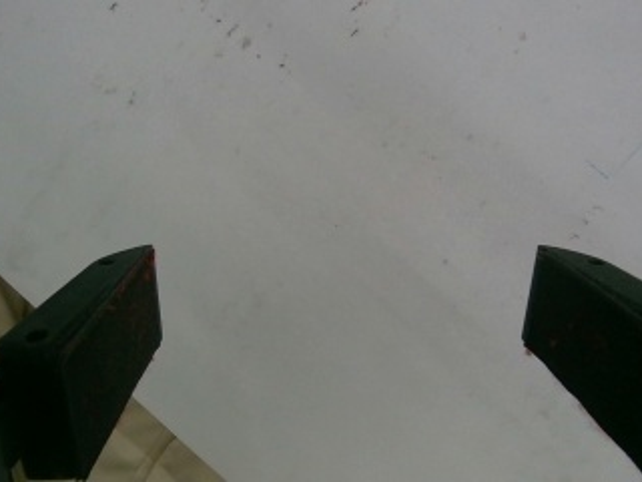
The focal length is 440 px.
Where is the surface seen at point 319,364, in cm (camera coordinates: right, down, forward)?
(-0.1, 6.6, 23.3)

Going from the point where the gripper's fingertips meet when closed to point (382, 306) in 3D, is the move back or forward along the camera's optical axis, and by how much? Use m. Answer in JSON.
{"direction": "forward", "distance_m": 0.118}

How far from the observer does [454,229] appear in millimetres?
229

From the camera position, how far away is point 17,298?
39.1 cm

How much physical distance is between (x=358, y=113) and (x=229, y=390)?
0.535ft

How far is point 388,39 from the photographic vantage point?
22.7cm

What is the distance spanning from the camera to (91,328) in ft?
0.220

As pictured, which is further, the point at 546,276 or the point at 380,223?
the point at 380,223

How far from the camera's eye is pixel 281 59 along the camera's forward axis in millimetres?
228

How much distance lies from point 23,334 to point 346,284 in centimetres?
17.9

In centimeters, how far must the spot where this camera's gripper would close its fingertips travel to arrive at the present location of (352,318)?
12.4

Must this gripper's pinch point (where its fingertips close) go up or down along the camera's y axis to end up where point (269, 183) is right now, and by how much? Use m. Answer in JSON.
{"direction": "up", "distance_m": 0.037}

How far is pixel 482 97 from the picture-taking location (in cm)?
22.7

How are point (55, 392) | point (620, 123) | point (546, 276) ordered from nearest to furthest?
point (55, 392)
point (546, 276)
point (620, 123)

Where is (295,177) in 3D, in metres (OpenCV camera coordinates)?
(-0.013, -0.033, 0.230)

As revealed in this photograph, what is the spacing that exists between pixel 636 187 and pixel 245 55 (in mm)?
211

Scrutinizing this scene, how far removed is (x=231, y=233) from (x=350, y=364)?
0.307ft

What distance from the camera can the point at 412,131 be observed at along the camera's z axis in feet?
0.747

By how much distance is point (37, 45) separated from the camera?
0.230 m

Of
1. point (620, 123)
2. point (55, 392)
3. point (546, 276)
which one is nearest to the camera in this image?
point (55, 392)

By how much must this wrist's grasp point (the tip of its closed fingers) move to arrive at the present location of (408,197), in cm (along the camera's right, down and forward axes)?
(4.2, -2.9, 11.6)

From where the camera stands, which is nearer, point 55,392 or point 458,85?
point 55,392

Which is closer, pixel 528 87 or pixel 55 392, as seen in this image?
pixel 55 392

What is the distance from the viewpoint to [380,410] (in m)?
0.232

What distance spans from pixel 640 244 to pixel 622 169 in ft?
0.126

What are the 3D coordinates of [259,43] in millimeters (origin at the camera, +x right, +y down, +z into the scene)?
(-32, -104, 227)

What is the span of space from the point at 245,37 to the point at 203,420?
0.207m
